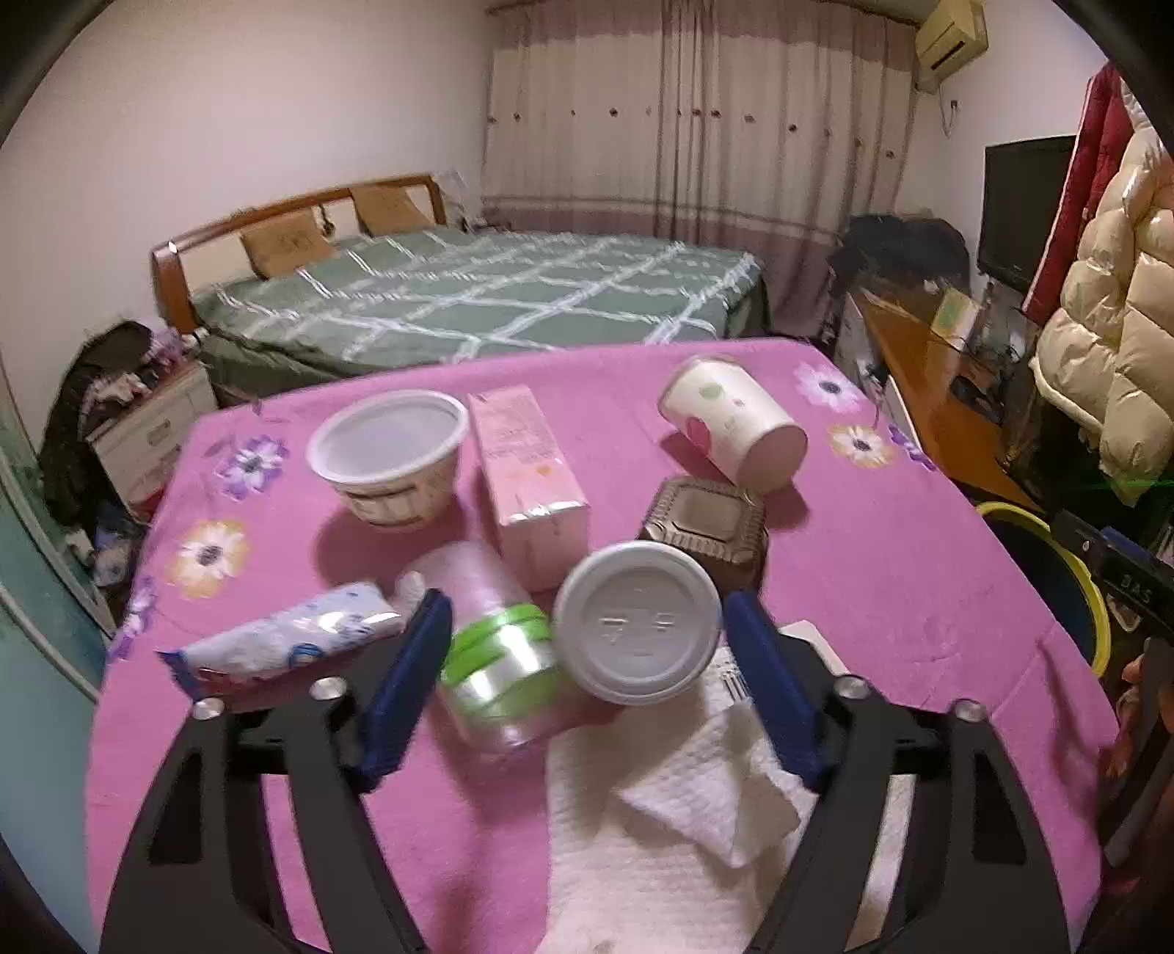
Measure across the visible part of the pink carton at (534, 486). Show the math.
Actual size ≈ 4.0 cm
Edge pixels: (490, 496), (574, 478)
Size in pixels = sqrt((574 - 490)^2 + (496 - 478)^2) = 86 px
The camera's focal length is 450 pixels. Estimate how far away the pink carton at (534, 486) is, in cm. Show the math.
Distance from the camera = focal length * actual size / size in pixels = 450 * 4.0 / 86 = 20.9 cm
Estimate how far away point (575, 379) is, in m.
0.367
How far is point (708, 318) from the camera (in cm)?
104.4
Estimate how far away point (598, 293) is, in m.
1.252
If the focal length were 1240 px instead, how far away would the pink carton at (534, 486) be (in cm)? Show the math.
Distance from the camera = focal length * actual size / size in pixels = 1240 * 4.0 / 86 = 57.7 cm
